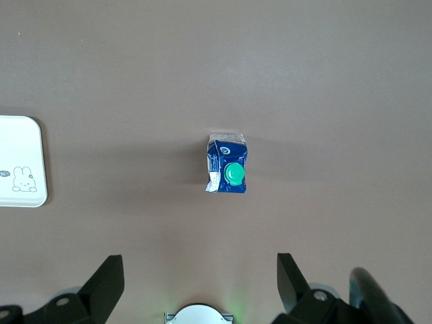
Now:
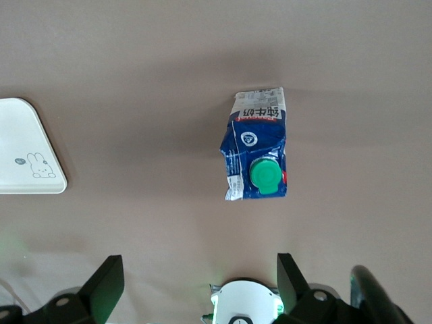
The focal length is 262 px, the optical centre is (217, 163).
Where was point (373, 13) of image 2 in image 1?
[298, 96]
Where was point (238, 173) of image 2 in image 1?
[217, 170]
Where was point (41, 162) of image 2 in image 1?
[26, 176]
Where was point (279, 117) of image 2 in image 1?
[243, 143]
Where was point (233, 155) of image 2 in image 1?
[215, 157]
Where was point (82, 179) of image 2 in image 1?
[62, 196]
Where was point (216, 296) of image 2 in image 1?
[170, 323]
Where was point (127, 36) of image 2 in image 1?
[137, 85]
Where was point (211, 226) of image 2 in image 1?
[175, 246]
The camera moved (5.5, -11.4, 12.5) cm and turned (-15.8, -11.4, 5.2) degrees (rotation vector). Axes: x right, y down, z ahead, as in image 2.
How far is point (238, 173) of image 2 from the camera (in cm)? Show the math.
Match in image 1: (217, 170)
Lens distortion: small
Without the rotation = (217, 170) rotated by (15.8, 11.4, -5.2) degrees = (268, 93)
Disparity in y = 93 - 173 = -80 px
Pixels from centre = 93 - 163 = -70 px
Depth = (focal length · move down - pixels from centre · move ahead) / disparity = (262 · (-11.4) - (-70) · 12.5) / (-80) = (-2986.8 - (-875)) / (-80) = -2111.8 / (-80) = 26.4 cm
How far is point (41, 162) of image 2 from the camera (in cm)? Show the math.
Match in image 1: (26, 176)
Lens distortion: small
Without the rotation = (26, 176) rotated by (15.8, 11.4, -5.2) degrees = (93, 119)
Disparity in x = 93 - 41 = 52 px
Pixels from centre = 93 - 217 = -124 px
Depth = (focal length · move right - pixels from centre · move ahead) / disparity = (262 · 5.5 - (-124) · 12.5) / 52 = (1441 - (-1550)) / 52 = 2991 / 52 = 57.5 cm
